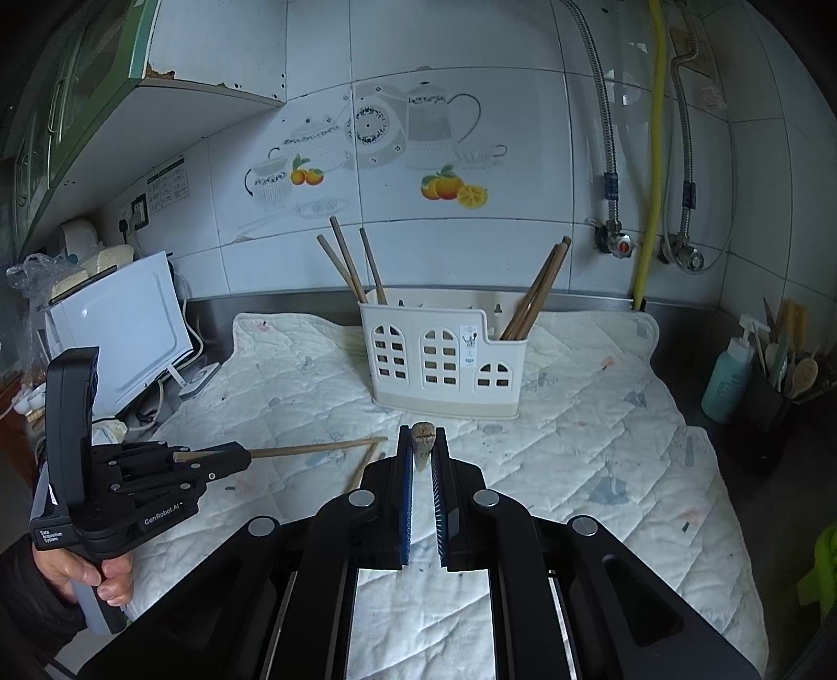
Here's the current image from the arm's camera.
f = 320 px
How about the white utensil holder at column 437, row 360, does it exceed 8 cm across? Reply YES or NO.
YES.
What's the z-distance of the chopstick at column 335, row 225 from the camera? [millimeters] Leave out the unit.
322
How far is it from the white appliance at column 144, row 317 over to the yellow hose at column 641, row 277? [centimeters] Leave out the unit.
90.1
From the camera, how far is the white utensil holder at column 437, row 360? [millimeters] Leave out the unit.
367
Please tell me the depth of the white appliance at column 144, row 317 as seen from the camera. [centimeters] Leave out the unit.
46.5
